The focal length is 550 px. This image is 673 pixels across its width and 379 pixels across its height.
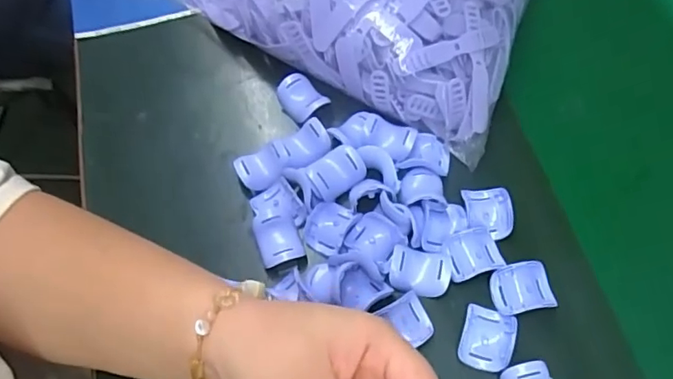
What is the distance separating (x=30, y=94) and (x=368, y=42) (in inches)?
27.52

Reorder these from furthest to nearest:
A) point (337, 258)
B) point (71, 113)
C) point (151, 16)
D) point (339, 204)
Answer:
point (71, 113)
point (151, 16)
point (339, 204)
point (337, 258)

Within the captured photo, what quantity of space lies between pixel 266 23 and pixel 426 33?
0.129 meters

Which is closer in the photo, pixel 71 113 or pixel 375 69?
pixel 375 69

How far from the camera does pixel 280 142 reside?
1.327 feet

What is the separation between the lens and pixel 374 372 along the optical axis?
24.1 centimetres

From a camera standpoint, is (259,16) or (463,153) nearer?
(463,153)

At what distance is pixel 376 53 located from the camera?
1.275 ft

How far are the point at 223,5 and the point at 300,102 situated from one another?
0.461 feet

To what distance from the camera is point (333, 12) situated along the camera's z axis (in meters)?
0.397

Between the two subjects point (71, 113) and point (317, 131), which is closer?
point (317, 131)

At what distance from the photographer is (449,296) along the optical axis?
359mm

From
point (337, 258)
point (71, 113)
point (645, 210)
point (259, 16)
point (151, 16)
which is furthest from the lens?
point (71, 113)

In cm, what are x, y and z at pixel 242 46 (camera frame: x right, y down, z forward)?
(-8.1, -12.3, 47.3)

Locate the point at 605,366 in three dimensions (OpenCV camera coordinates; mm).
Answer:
(171, 112, 343)

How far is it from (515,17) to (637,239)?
1.261ft

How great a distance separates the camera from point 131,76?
546 millimetres

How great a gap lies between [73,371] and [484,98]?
0.363 metres

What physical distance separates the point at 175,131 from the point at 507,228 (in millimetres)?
261

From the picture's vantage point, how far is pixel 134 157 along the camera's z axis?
1.397ft

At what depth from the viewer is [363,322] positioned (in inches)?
9.94

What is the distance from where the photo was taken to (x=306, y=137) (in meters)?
0.409

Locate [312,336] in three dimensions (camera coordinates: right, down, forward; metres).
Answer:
(-0.011, 0.067, 0.247)
